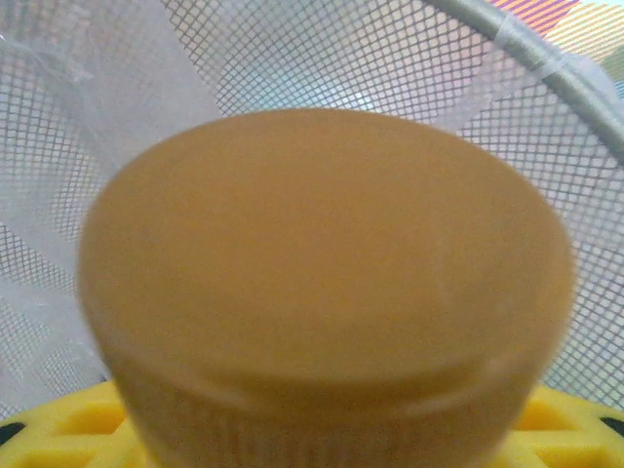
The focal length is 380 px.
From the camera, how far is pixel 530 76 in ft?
0.378

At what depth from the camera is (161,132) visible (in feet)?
0.543

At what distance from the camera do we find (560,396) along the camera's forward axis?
0.069 meters

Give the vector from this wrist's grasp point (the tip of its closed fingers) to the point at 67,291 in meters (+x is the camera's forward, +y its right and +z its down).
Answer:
(0.111, -0.129, -0.005)

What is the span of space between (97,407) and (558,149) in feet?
0.468

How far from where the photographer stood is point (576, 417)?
0.062 metres

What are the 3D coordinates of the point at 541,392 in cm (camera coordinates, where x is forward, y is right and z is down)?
(7.1, 4.4, 2.9)

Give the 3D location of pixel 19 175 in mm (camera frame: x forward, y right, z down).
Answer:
(143, -108, -22)

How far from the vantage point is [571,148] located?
0.119 meters

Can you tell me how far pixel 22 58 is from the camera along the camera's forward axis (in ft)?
0.372

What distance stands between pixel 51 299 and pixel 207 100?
131mm

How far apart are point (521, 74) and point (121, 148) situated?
156 millimetres

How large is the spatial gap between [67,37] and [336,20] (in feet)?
0.275

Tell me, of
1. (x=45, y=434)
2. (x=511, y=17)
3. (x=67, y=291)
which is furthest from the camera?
(x=67, y=291)

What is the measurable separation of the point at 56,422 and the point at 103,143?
12.8 cm

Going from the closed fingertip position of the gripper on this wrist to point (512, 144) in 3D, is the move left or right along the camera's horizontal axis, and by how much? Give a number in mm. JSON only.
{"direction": "right", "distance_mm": 70}

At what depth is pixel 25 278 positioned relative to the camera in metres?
0.172

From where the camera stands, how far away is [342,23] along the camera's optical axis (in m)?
0.126

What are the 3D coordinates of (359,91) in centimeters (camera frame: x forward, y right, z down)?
(14.3, 2.0, -5.4)

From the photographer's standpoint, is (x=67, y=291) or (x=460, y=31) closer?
(x=460, y=31)

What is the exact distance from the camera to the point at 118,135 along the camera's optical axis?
15.9cm

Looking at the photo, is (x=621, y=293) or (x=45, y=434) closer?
(x=45, y=434)

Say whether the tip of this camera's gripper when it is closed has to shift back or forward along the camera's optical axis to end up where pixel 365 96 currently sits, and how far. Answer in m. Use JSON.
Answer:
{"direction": "forward", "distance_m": 0.051}

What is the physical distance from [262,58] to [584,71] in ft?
0.337

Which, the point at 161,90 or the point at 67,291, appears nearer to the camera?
the point at 161,90

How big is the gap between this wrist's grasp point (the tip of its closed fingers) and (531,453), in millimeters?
50

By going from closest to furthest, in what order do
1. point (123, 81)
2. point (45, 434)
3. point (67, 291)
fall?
1. point (45, 434)
2. point (123, 81)
3. point (67, 291)
